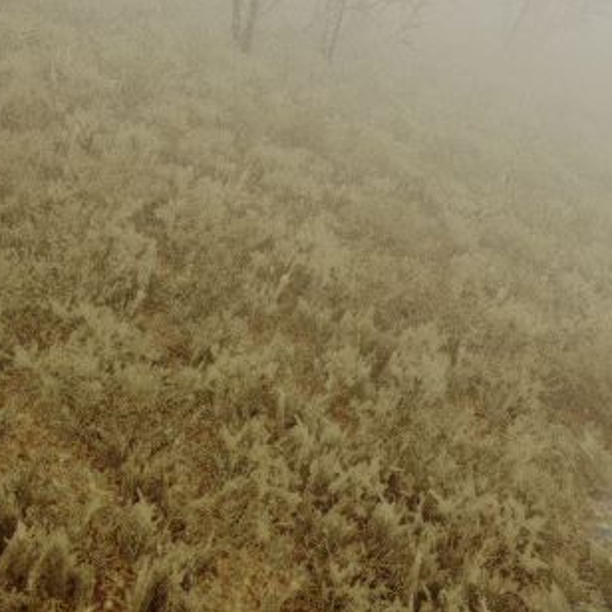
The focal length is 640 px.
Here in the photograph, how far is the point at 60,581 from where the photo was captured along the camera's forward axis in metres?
3.14

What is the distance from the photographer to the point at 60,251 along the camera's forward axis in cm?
453

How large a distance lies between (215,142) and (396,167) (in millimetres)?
2375

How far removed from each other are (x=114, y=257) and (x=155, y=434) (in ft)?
4.18

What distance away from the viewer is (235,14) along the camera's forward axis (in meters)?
10.7

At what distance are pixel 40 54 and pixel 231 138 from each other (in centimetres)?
266

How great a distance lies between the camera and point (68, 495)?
3586 mm

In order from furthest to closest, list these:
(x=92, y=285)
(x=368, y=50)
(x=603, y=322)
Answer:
(x=368, y=50) → (x=603, y=322) → (x=92, y=285)

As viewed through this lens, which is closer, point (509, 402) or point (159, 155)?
point (509, 402)

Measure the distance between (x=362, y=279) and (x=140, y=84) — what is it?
4405 mm

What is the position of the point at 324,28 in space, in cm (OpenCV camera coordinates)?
(35, -512, 1108)

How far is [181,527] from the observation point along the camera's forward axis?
3.68 meters

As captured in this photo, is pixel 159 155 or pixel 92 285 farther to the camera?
pixel 159 155

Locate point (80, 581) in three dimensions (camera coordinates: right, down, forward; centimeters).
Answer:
(-99, 119, 305)

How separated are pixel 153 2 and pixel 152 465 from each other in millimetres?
9689

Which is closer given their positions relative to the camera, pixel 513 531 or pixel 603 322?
pixel 513 531

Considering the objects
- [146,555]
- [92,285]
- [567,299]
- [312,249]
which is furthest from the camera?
[567,299]

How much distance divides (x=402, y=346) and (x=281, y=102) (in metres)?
4.99

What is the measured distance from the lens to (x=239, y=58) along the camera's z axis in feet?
30.4

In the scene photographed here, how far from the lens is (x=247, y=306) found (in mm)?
5081

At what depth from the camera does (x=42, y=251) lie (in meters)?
4.98

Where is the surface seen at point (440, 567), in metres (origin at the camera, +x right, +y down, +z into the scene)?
(0.79, 1.48, 3.92)

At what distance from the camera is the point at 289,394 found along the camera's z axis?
427 centimetres
